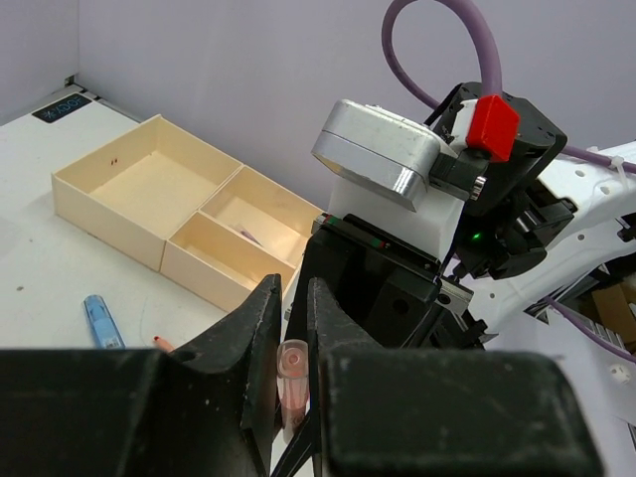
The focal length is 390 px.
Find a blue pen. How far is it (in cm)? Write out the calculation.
Pixel: (99, 320)
Opposite edges: (90, 328), (112, 319)
Span in pixels = sqrt((112 - 90)^2 + (328 - 319)^2) = 24 px
Physical span: about 2.6 cm
Depth = focal length * physical span / span in pixels = 390 * 2.6 / 24 = 42.2 cm
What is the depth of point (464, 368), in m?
0.03
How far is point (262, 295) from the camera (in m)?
0.12
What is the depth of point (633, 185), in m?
0.31
